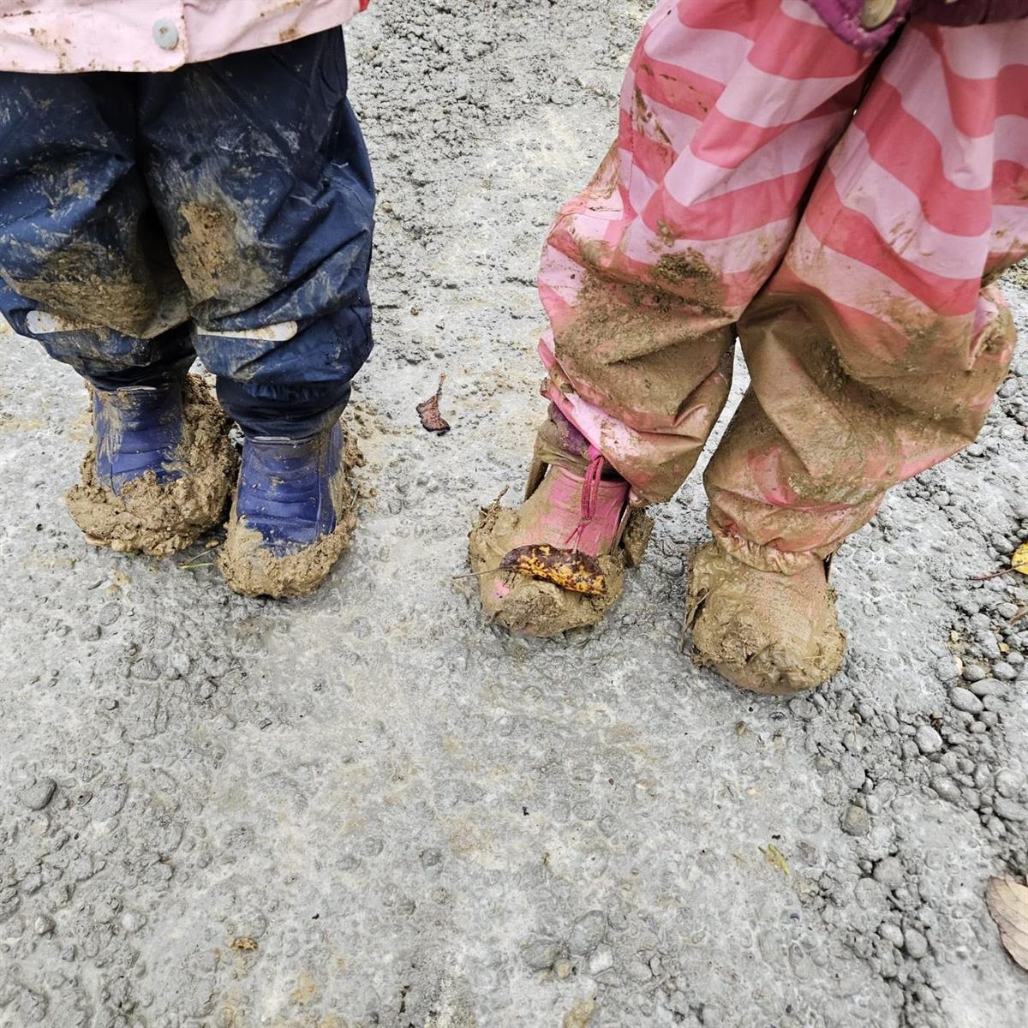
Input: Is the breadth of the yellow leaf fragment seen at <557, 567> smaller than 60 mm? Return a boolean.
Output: True
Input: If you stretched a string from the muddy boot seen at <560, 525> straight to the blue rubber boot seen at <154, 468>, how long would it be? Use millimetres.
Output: Roughly 311 mm.
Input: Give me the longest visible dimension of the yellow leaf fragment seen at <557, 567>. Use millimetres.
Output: Roughly 74 mm.
